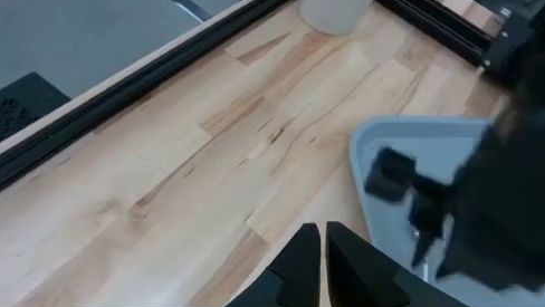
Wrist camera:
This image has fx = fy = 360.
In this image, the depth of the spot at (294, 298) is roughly 61 millimetres.
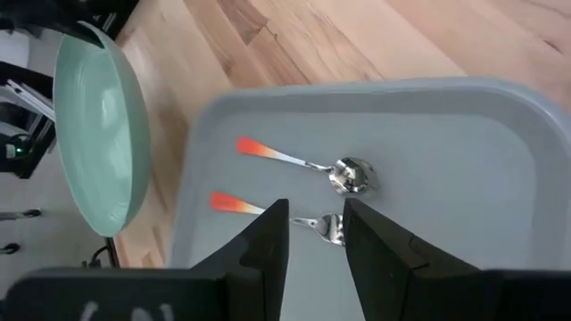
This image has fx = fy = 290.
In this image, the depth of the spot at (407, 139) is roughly 236 millimetres.
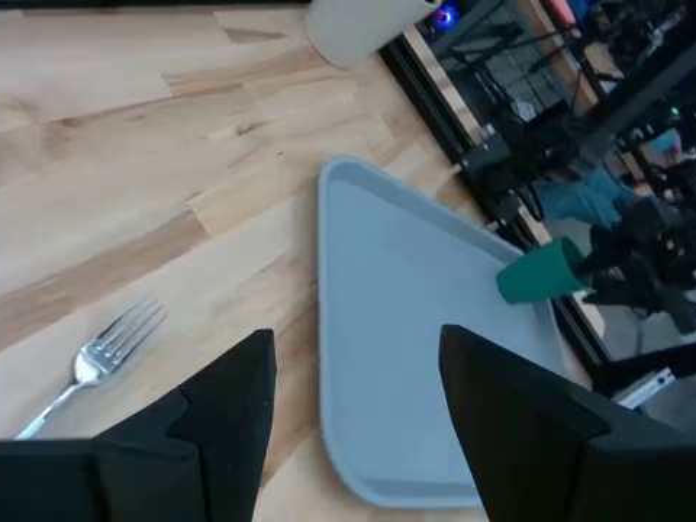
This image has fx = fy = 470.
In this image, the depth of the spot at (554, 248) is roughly 638 millimetres.
